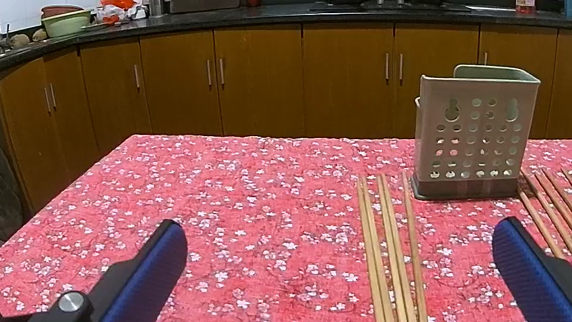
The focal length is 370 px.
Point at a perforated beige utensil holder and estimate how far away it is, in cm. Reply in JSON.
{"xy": [474, 117], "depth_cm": 37.5}
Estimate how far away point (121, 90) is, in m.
1.546
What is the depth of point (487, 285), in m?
0.277
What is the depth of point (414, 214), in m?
0.384
